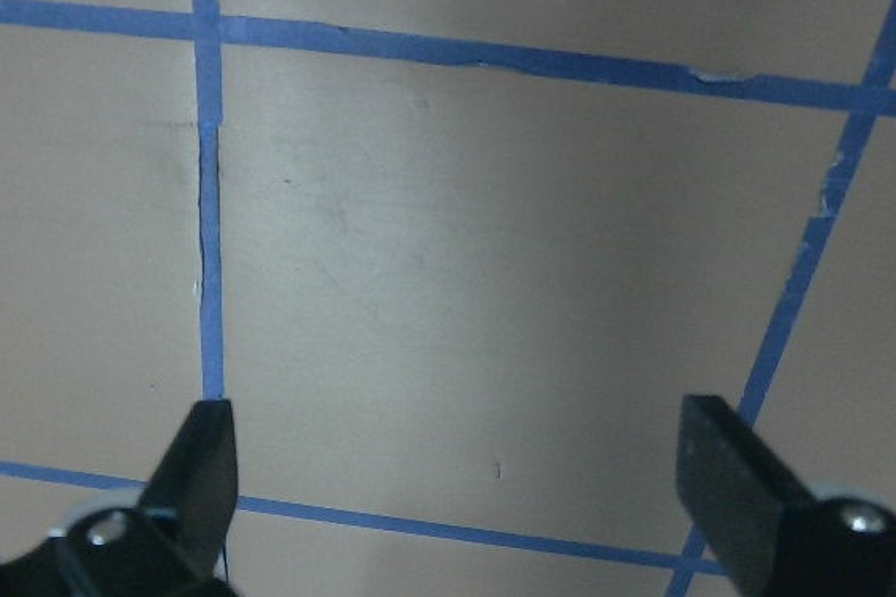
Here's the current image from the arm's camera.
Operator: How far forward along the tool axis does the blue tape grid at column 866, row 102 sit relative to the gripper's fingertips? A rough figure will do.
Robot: 5 inches
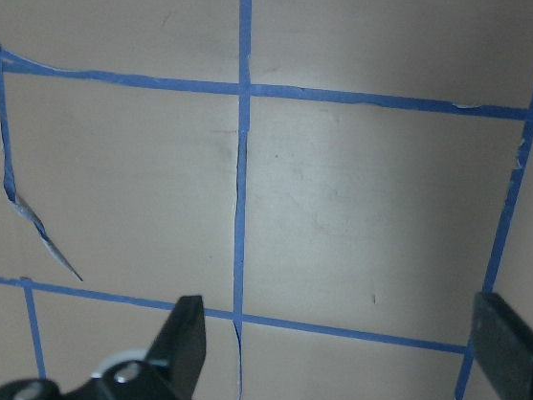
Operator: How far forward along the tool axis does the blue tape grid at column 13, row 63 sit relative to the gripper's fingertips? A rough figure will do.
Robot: 11 inches
